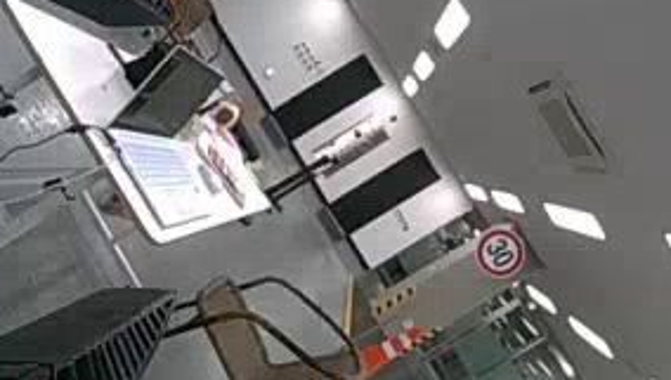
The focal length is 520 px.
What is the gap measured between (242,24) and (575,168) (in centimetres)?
602.5

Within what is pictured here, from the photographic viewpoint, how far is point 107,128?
3.536ft

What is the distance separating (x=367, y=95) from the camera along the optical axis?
8.994m

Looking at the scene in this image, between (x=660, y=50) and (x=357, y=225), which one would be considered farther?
(x=357, y=225)

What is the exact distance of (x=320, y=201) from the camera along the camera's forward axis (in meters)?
9.464

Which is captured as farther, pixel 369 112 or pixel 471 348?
pixel 471 348

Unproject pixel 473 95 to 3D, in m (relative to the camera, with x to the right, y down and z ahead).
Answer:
(1.646, -1.126, 5.969)

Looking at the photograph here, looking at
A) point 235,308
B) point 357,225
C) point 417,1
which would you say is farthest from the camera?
point 357,225

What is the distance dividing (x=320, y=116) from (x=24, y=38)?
26.279 ft

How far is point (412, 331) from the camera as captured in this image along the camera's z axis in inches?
194.06

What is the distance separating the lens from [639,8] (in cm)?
253.5

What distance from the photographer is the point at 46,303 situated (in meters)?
1.768

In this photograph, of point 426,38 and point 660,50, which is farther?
point 426,38

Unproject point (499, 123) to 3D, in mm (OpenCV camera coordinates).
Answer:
(1859, -750, 5683)

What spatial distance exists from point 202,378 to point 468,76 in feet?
14.808

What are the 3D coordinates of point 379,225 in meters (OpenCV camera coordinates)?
(0.826, 0.648, 9.625)

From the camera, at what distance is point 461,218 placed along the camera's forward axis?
9.804 meters

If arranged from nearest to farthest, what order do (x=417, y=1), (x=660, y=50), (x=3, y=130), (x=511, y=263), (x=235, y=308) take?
1. (x=235, y=308)
2. (x=3, y=130)
3. (x=660, y=50)
4. (x=511, y=263)
5. (x=417, y=1)

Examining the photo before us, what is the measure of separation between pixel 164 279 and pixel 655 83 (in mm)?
2880

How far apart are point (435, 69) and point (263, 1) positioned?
11.051 feet

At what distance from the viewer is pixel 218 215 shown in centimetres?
146.7

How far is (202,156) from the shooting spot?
1.613m

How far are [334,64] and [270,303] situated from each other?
5.363m
